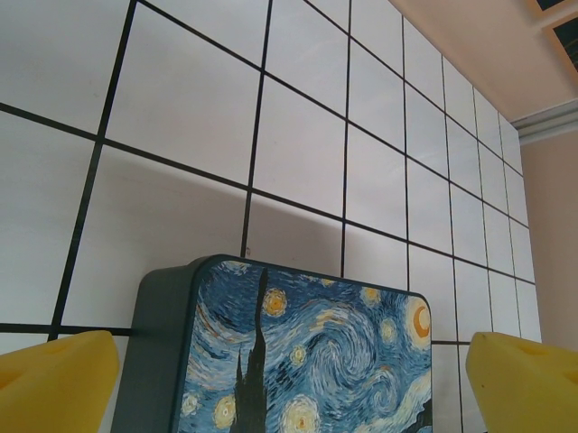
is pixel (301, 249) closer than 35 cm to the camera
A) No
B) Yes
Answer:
B)
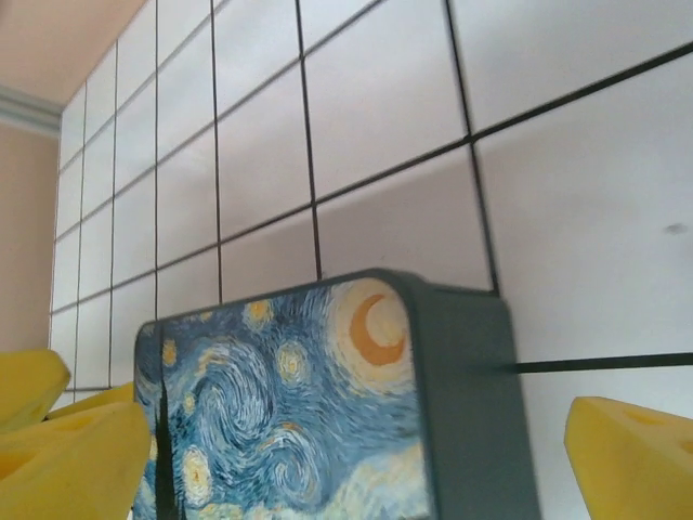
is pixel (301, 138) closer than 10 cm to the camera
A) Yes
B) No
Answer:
B)
